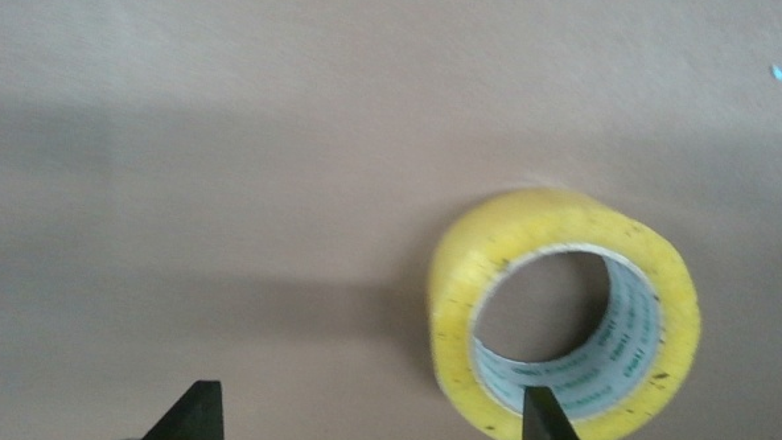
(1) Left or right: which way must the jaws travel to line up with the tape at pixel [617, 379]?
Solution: Going by the photo, right.
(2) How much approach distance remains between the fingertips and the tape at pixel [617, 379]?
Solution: Looks like 2.3 inches.
